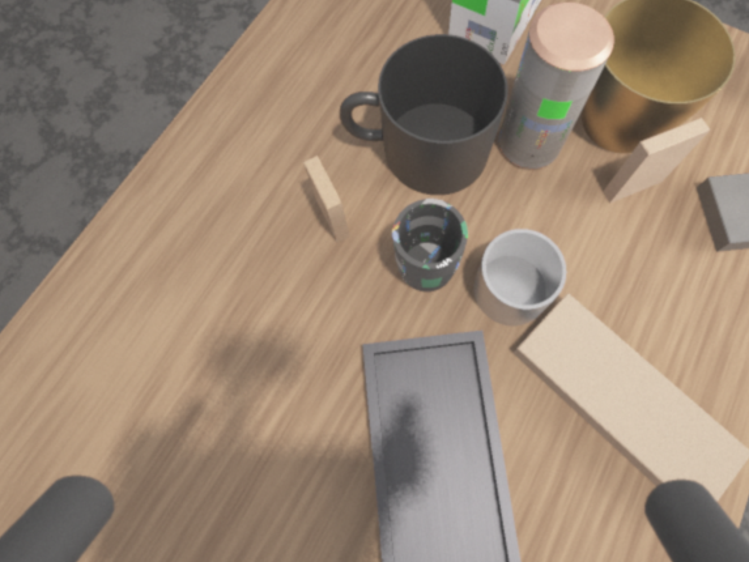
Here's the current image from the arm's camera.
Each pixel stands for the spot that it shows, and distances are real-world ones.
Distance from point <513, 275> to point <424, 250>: 7.1 centimeters
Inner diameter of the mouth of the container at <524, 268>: 5.2 centimeters
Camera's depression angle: 73 degrees
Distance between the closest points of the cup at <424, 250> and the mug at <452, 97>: 3.5 centimeters
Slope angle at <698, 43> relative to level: 84 degrees
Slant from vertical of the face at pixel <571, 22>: 90 degrees
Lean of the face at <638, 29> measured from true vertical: 7 degrees
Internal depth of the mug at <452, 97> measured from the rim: 8.2 centimeters
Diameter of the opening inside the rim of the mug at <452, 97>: 8.8 centimeters
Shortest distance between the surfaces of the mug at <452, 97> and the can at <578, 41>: 0.6 centimeters
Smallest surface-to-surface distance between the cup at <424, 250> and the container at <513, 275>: 1.4 centimeters
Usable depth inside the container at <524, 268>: 4.8 centimeters
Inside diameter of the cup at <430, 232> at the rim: 4.3 centimeters
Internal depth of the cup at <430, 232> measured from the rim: 6.7 centimeters
